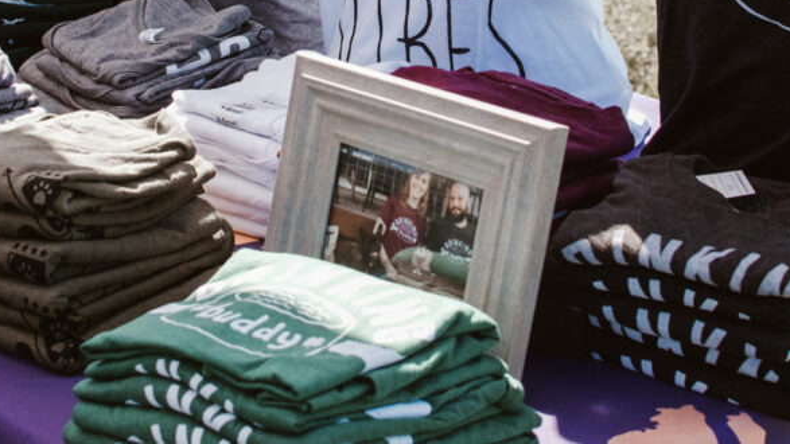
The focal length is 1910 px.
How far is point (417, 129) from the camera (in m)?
1.502
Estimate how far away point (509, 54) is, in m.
1.789
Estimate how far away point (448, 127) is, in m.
1.478
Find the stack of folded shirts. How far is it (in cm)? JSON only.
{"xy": [748, 287], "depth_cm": 137.3}
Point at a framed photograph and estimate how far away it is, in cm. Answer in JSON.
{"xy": [419, 190], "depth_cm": 150.4}
